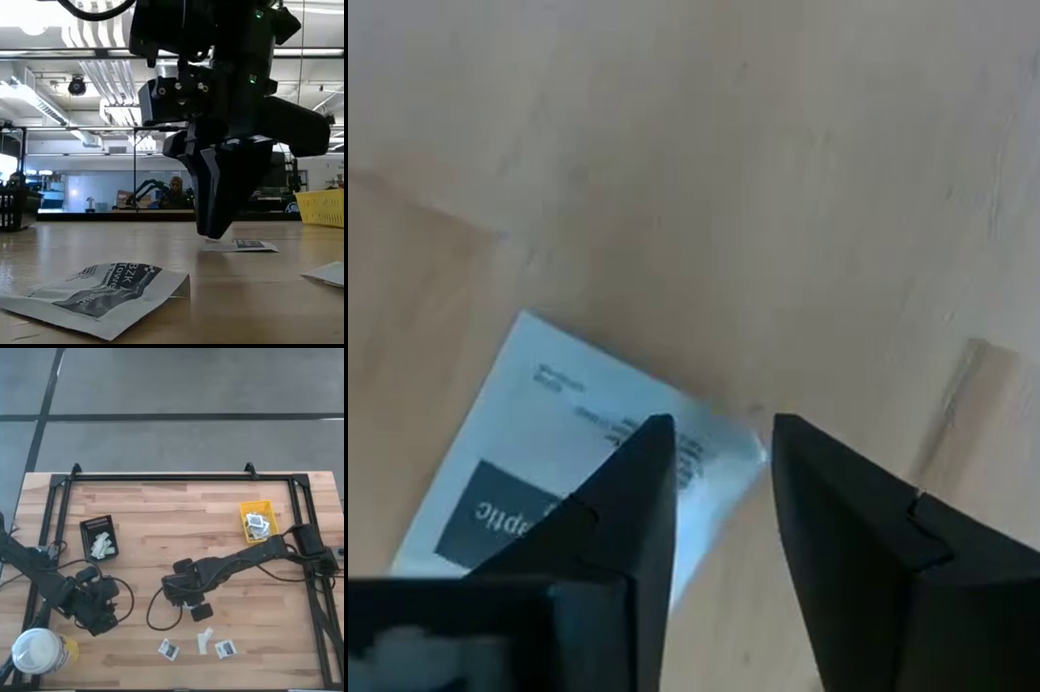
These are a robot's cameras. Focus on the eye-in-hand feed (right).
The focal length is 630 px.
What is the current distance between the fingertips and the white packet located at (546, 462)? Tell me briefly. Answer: 0.035 m away.
